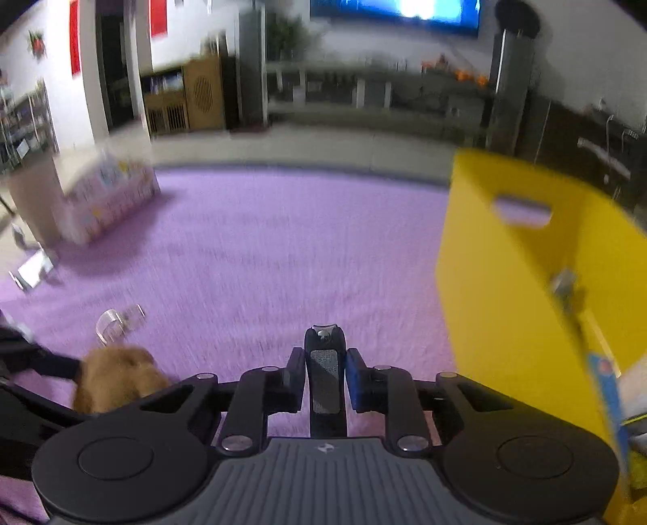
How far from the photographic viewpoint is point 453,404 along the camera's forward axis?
70 mm

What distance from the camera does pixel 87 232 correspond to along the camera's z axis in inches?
11.50

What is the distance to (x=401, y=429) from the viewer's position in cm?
6.1

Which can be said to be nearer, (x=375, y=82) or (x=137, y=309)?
(x=137, y=309)

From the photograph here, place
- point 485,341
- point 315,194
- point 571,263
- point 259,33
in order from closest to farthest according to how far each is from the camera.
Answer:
1. point 485,341
2. point 571,263
3. point 315,194
4. point 259,33

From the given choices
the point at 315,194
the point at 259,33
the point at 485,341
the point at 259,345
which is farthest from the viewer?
the point at 259,33

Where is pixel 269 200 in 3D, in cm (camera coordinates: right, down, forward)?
(-7.6, -10.7, 37.5)

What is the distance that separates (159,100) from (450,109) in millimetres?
2268

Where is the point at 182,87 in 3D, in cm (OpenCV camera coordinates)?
(-110.7, -148.6, 174.1)

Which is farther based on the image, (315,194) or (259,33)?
(259,33)

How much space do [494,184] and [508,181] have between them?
0.015 metres

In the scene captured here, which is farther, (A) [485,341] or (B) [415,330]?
(B) [415,330]

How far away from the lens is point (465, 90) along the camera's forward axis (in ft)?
5.494

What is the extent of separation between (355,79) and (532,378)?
2.272 metres

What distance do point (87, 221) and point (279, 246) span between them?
10.34 inches

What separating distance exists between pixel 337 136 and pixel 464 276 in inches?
76.48

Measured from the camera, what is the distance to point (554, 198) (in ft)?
0.749

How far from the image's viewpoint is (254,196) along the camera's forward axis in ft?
1.259

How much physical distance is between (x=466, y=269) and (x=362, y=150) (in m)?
1.686

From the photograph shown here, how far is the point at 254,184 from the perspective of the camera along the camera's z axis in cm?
41.0

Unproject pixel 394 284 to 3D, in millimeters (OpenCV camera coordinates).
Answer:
(60, 2, 266)

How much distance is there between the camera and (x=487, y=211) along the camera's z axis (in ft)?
0.506

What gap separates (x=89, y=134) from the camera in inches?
95.59
